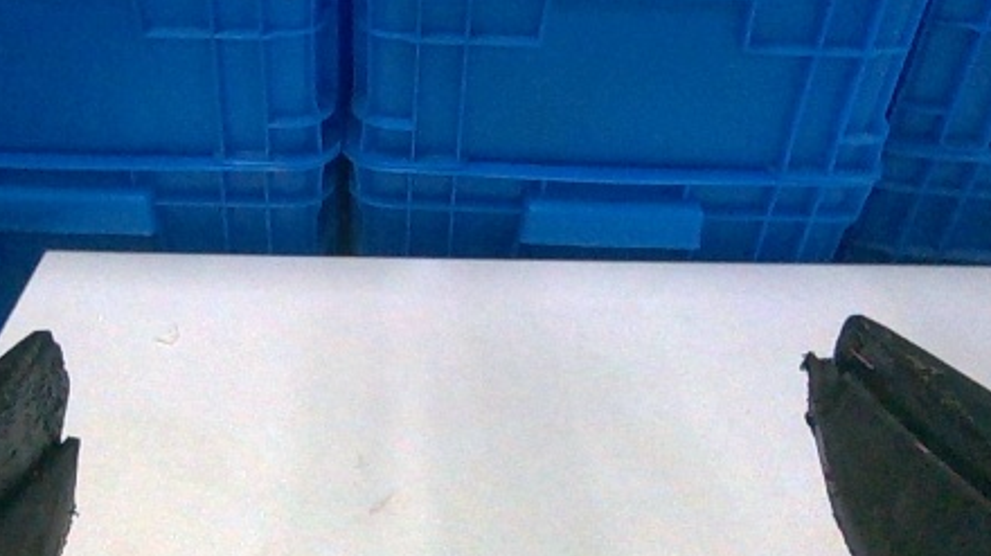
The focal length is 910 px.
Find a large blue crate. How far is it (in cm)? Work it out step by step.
Location: (417, 208)
Edge pixels: (352, 204), (847, 225)
Span in the image = sqrt((847 - 352)**2 + (225 - 204)**2) = 495 px
Real span ~ 29.5 cm
Distance from the camera = focal length * real span / span in the image = 910 * 29.5 / 495 = 54.2 cm
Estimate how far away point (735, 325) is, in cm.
48.7
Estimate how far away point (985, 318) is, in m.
0.492
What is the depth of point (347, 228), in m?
0.581
